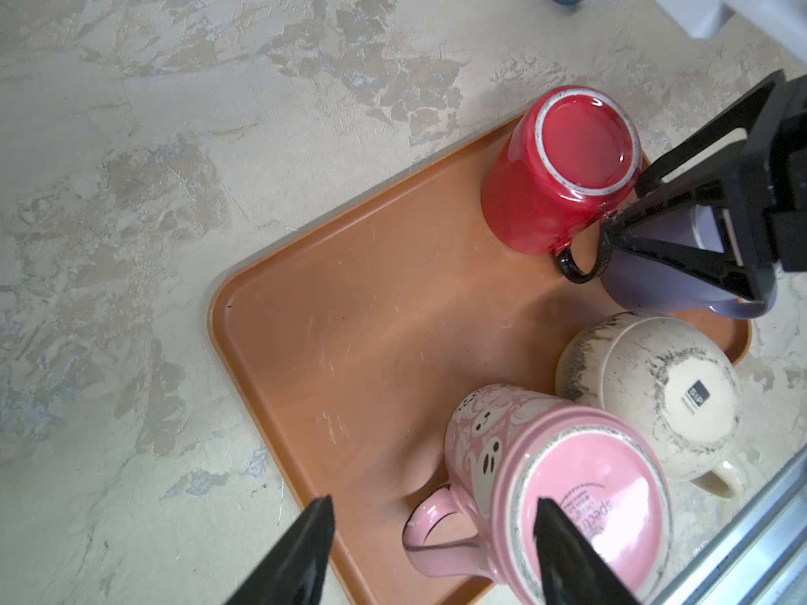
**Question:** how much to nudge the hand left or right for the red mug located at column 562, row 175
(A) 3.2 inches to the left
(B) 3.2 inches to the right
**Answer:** B

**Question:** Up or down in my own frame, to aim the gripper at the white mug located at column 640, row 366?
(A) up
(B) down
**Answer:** B

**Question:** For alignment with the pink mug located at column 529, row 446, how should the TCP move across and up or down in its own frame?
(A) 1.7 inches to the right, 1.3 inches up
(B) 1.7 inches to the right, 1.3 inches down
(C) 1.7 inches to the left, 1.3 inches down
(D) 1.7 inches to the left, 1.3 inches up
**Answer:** B

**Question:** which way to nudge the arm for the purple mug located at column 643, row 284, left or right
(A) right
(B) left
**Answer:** A

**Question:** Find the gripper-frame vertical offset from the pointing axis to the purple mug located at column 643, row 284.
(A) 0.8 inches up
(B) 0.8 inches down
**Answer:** B

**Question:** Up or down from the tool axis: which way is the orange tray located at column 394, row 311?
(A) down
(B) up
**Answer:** A

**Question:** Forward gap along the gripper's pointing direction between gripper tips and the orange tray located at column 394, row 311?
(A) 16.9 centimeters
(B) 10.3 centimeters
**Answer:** A

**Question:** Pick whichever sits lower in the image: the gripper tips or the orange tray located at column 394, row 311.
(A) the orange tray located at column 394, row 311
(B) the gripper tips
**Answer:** B

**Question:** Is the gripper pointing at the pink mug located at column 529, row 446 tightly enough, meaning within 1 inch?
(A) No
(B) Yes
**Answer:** A

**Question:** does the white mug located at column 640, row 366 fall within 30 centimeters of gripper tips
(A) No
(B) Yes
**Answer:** B

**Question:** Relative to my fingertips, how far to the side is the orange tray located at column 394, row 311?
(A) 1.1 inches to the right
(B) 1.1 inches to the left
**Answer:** B

